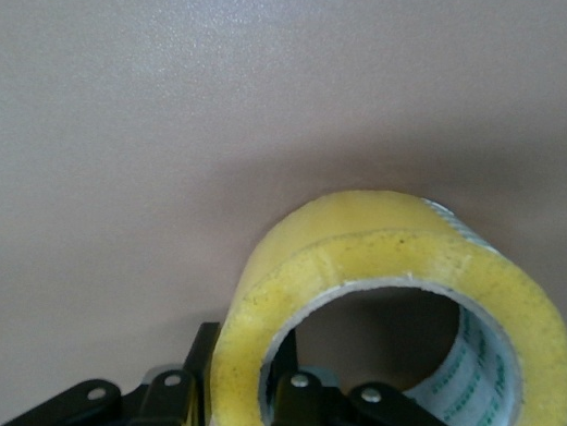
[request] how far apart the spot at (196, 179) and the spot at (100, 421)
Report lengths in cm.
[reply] They're about 9.5 cm apart.
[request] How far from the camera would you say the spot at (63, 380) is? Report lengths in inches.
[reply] Depth: 8.0 in.
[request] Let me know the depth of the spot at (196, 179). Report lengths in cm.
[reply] Around 17.3 cm.
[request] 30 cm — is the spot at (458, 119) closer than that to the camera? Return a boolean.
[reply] true
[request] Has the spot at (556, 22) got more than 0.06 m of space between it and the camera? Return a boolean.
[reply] true
